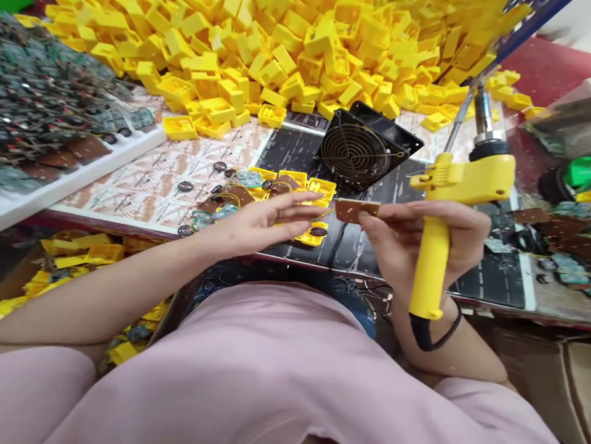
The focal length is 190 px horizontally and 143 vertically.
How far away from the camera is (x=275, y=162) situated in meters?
0.34

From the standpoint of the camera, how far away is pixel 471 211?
0.12m

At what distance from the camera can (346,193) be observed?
0.33 metres

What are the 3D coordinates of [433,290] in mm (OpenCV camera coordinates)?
(93, 61, 132)

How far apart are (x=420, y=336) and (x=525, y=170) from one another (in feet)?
1.85

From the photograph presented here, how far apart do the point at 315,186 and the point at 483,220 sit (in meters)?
0.22

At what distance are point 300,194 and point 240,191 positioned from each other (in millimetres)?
109

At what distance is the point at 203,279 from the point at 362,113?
0.50 meters

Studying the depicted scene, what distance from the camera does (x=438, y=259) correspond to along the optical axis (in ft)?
0.44

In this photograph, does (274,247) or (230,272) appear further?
(230,272)

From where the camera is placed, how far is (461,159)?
414 mm

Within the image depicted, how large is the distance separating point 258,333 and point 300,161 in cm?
32.8

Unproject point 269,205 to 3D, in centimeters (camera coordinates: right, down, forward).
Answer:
(-2.5, -2.1, 18.3)

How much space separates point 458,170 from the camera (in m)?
0.13

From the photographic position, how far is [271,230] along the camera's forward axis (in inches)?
6.76

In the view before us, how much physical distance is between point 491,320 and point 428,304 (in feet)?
2.88

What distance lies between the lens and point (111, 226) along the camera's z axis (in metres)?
0.27

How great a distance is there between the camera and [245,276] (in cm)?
41.4

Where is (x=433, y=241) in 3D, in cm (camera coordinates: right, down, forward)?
(9.6, 1.8, 13.5)
